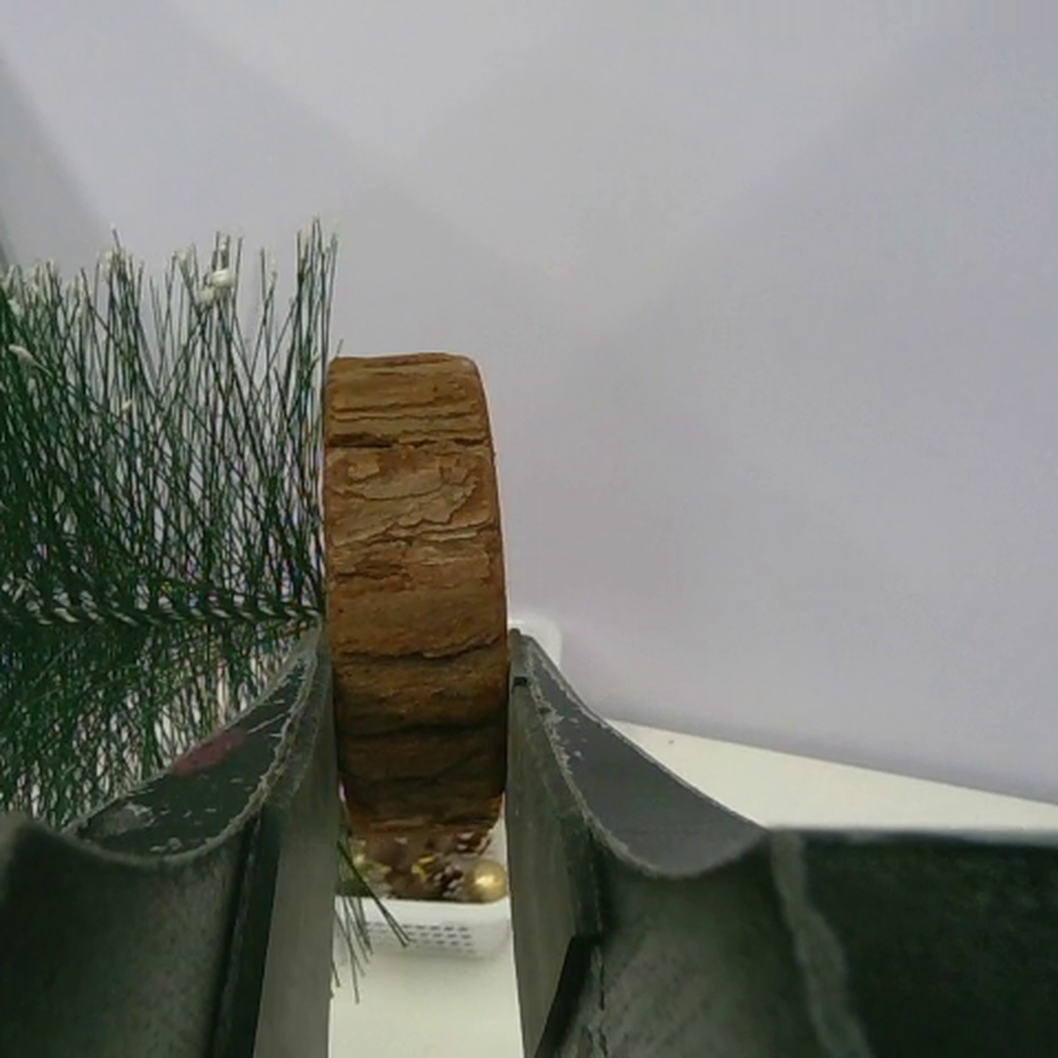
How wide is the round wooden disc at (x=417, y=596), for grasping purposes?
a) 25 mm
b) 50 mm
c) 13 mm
a) 25 mm

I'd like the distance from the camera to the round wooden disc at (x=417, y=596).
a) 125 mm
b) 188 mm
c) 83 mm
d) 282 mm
a) 125 mm

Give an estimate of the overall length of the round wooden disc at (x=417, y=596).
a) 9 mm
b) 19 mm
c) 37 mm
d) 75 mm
d) 75 mm

